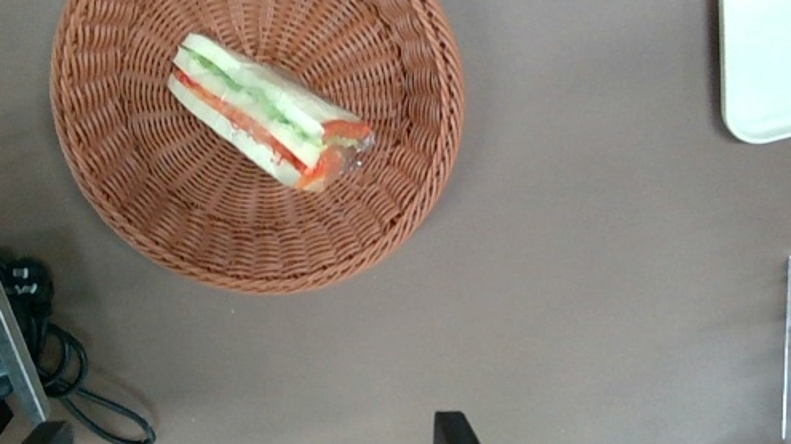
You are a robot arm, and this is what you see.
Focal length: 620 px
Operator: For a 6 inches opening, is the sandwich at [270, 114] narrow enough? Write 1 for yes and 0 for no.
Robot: 1
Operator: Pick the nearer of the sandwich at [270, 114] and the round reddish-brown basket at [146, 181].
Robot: The sandwich
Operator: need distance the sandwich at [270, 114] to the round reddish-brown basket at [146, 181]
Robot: About 0.156 meters
